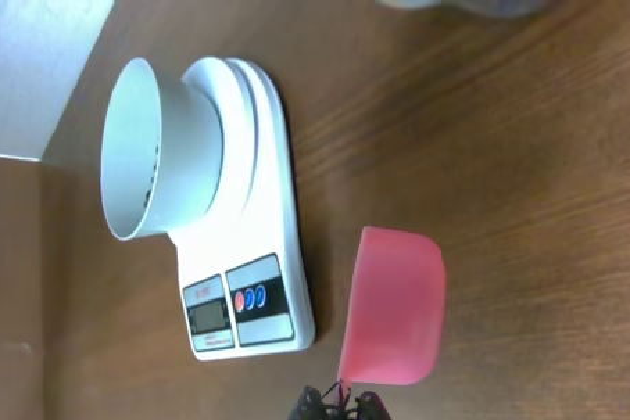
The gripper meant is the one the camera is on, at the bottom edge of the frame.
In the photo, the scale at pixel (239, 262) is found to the left of the gripper.
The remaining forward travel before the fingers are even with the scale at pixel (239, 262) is 20.8 cm.
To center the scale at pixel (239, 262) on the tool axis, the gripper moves 7.7 cm left and 6.7 cm down.
